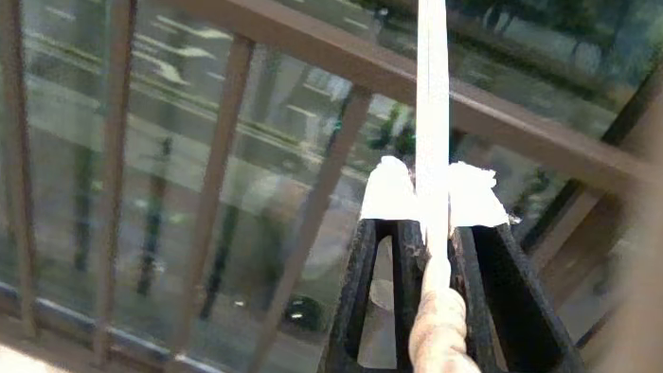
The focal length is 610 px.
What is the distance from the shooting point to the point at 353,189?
0.687 m

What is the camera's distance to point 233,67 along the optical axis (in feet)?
2.020

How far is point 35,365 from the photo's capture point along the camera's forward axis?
1.057 meters

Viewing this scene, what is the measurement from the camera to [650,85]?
535mm

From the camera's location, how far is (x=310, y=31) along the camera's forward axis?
54.8 centimetres

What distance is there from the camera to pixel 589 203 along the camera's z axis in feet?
1.895

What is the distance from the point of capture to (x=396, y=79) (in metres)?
0.548

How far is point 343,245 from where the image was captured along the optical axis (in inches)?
29.38

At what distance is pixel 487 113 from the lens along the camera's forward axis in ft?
1.757
